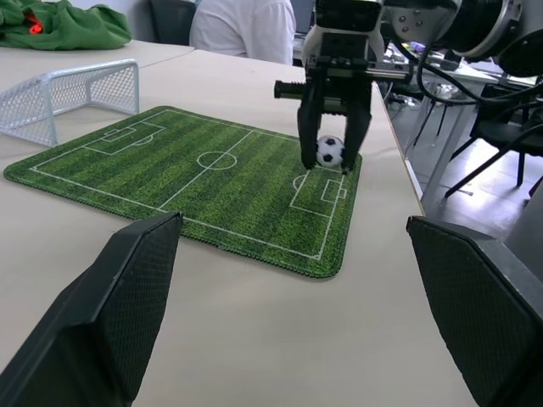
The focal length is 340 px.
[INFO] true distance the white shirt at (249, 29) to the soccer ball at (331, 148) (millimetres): 841
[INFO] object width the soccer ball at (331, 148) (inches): 0.8
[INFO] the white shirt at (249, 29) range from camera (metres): 0.946
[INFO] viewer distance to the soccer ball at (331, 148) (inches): 9.8
